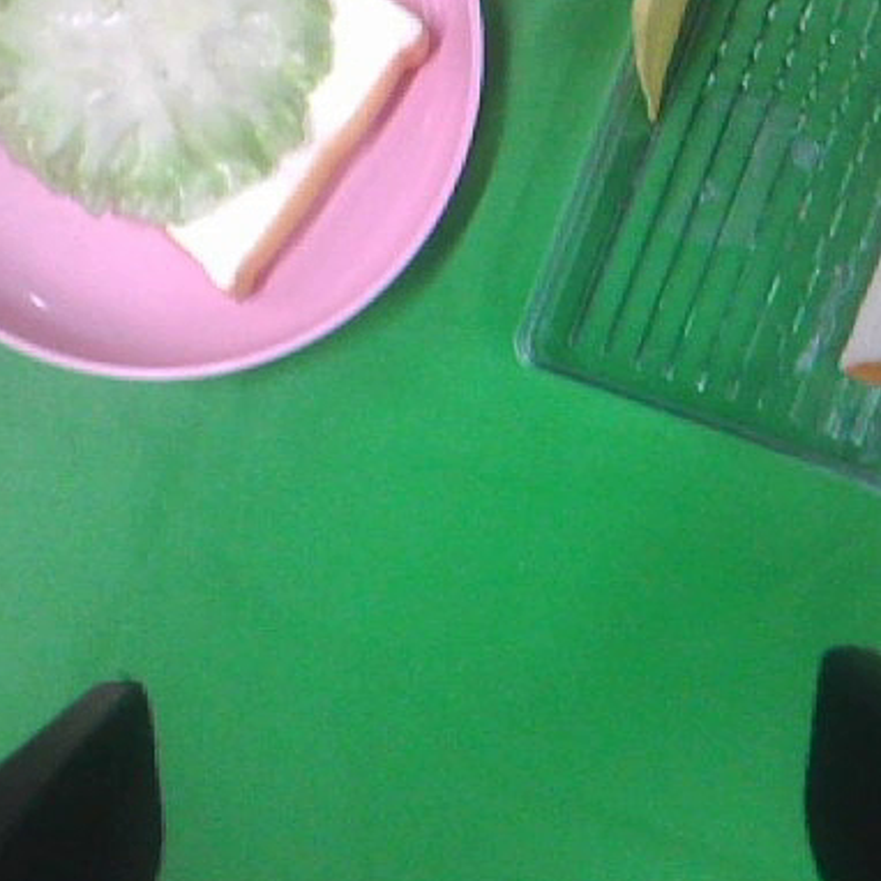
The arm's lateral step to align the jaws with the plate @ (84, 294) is 12 cm to the left.
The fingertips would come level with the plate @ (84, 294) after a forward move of 28 cm.
